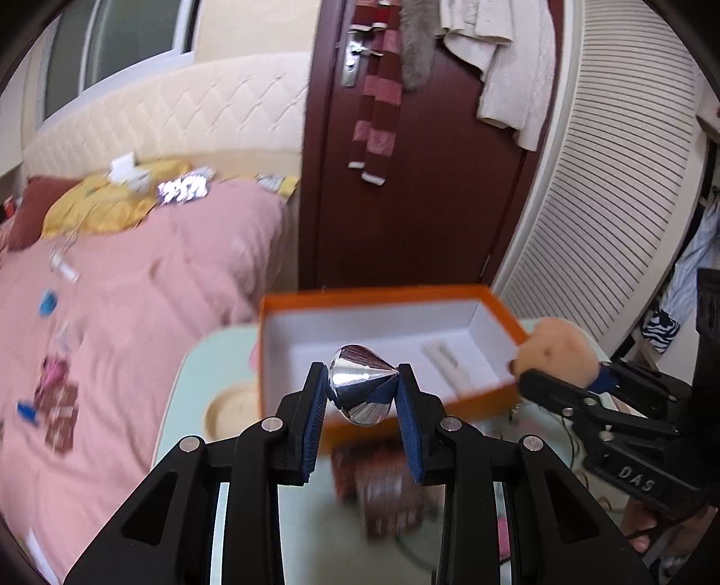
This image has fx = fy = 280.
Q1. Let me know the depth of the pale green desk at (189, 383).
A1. roughly 227 millimeters

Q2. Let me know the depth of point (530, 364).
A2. roughly 137 millimeters

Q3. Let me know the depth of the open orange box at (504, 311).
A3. roughly 263 millimeters

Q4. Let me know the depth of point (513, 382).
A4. roughly 182 millimeters

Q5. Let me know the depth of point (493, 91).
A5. roughly 569 millimeters

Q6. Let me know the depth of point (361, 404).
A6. roughly 104 millimeters

